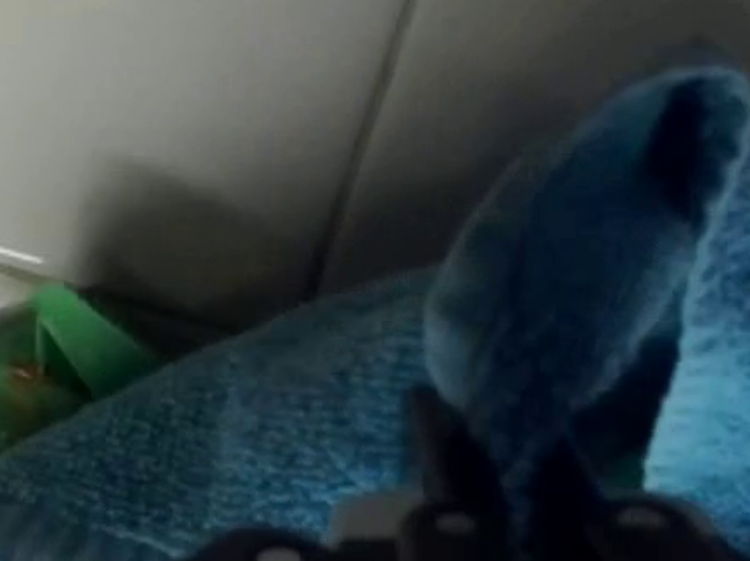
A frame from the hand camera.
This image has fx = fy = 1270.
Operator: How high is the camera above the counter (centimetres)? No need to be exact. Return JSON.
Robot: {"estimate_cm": 26}
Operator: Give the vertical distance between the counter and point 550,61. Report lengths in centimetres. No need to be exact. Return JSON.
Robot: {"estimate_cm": 0}
